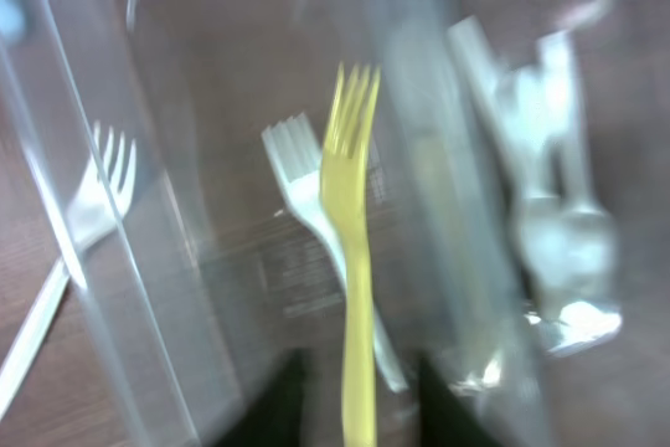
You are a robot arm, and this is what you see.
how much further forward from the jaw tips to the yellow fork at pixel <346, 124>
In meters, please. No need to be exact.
Close to 0.16 meters.
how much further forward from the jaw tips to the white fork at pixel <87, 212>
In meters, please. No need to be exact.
Close to 0.12 meters.
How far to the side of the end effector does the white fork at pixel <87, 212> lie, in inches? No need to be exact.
6 inches left, more or less.
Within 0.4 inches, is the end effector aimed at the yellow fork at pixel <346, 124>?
No
